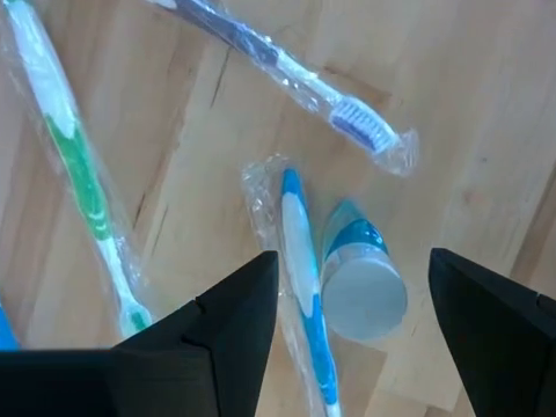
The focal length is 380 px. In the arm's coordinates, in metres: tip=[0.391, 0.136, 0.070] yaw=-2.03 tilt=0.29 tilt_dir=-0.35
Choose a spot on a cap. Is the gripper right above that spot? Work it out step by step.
Cap: at (360, 294)
Where the gripper would land: (361, 269)
Error right in the image ≈ -0.001 m
Error up in the image ≈ -0.004 m
Image right, in the arm's axes = (cos(yaw), sin(yaw)) = (cos(-2.03), sin(-2.03)) = (-0.443, -0.896)
Image up, in the arm's axes = (-sin(yaw), cos(yaw)) = (0.896, -0.443)
Move = error right × image right + error up × image up = -0.001 × (-0.443, -0.896) + (-0.004) × (0.896, -0.443) = (-0.003, 0.003) m
Target = tip + move = (0.391, 0.136) + (-0.003, 0.003) = (0.388, 0.139) m
Distance to move = √((-0.003)² + 0.003²) = 0.004 m
Lined up (within 0.02 m)? 0.004 < 0.02, so yes
